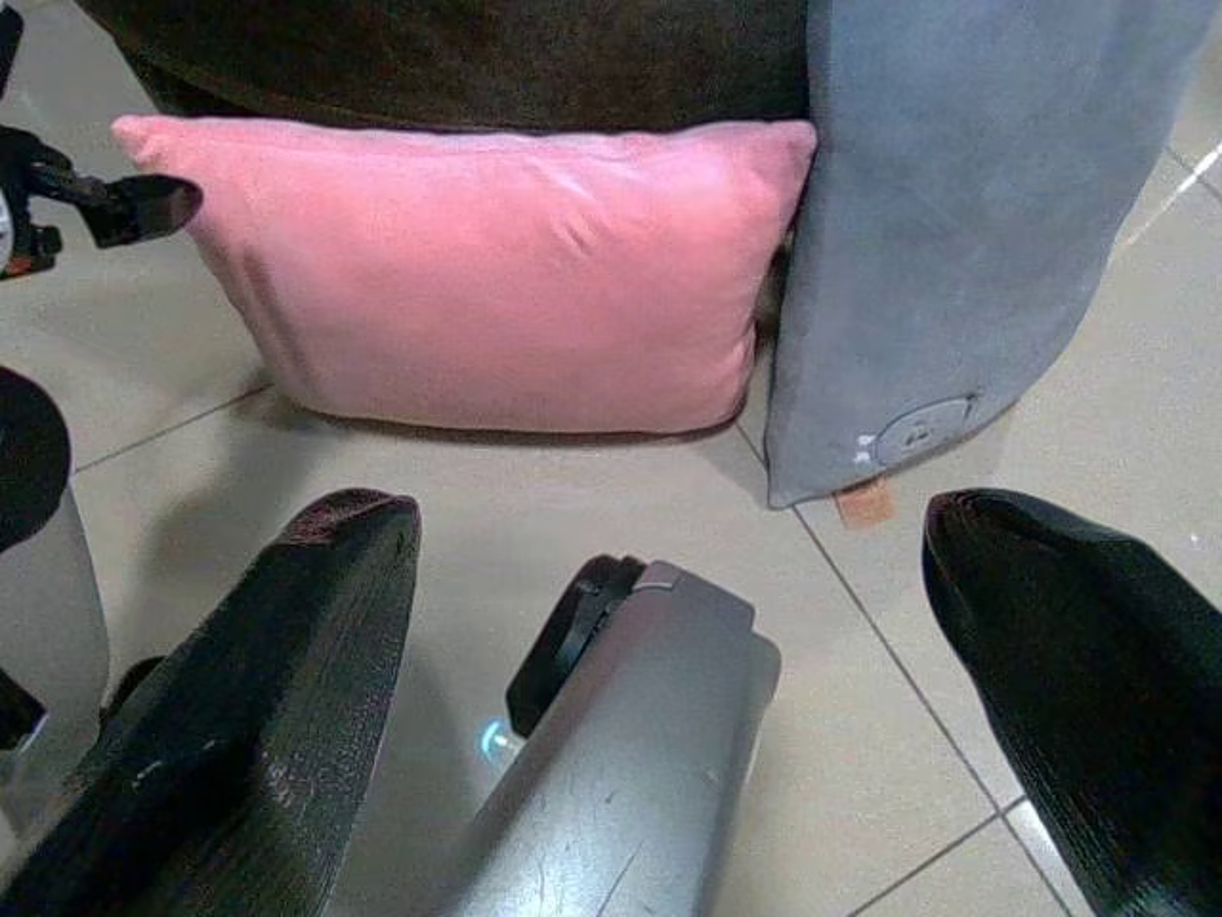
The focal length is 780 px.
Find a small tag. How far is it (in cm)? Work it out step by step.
Pixel: (867, 505)
Endpoints: (841, 514), (890, 496)
Size in pixels = √((890 − 841)² + (514 − 496)²) = 52 px
Actual size ≈ 4.4 cm
Depth = focal length × actual size ÷ size in pixels = 780 × 4.4 ÷ 52 = 66.0 cm
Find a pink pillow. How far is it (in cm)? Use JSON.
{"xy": [493, 281], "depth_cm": 45.6}
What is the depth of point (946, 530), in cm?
9.6
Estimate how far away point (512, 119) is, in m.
0.47
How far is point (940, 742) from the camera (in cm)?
55.9
